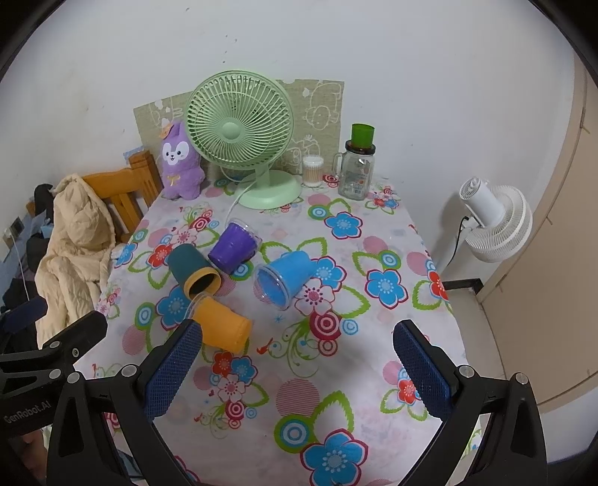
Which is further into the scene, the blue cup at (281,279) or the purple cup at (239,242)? purple cup
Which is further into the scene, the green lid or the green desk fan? green lid
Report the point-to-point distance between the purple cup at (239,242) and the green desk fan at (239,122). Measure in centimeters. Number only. 21.2
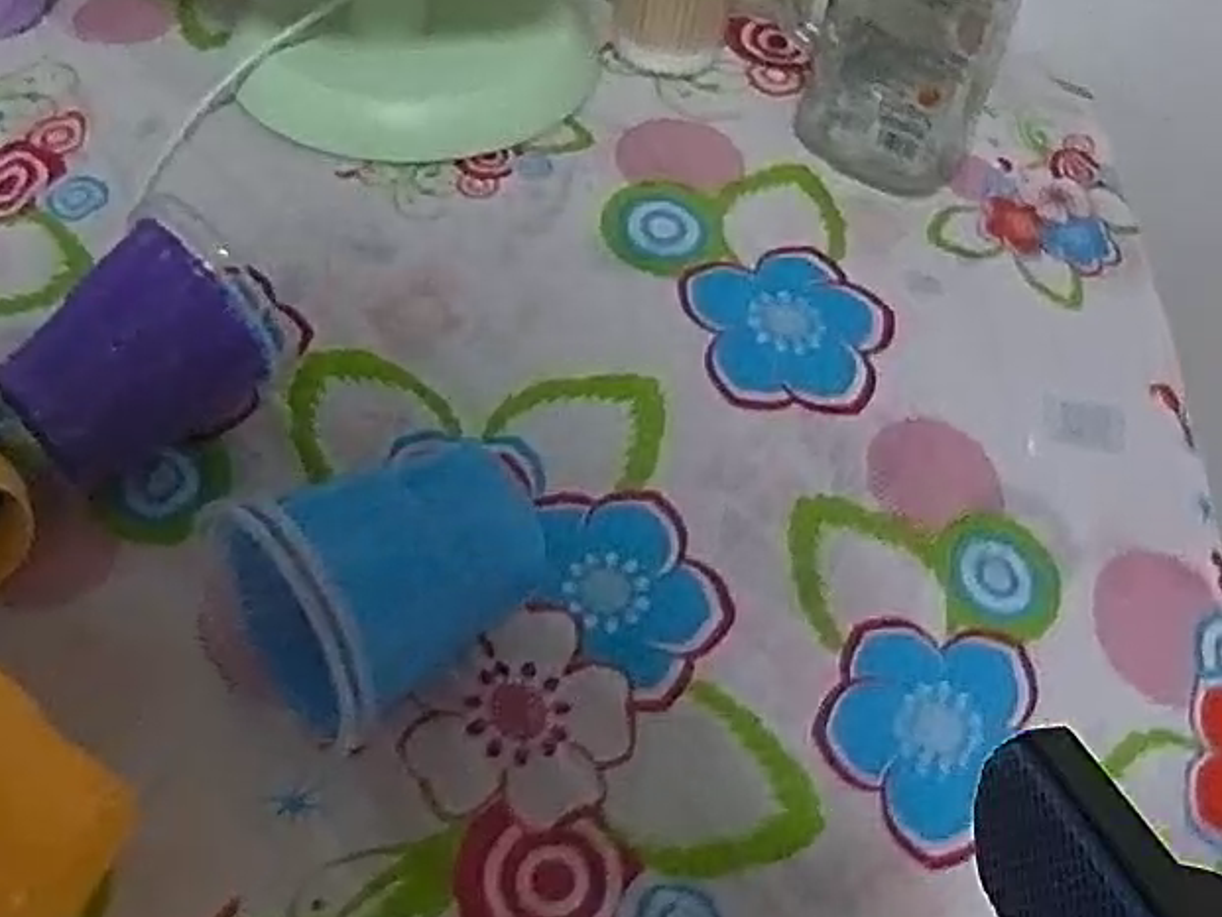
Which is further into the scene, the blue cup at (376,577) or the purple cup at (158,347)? purple cup
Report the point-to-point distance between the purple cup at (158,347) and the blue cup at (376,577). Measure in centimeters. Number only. 11.2
